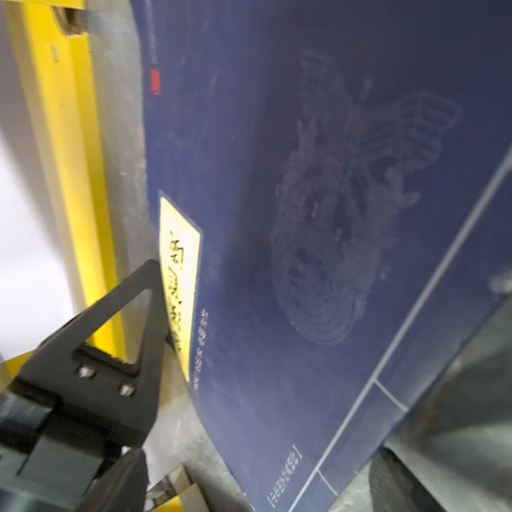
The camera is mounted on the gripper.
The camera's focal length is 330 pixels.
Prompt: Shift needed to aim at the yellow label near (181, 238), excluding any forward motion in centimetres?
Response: left 3 cm, up 4 cm

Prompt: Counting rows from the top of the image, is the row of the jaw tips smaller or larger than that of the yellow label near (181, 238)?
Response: larger

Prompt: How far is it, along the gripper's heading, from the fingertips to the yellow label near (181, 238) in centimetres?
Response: 8 cm

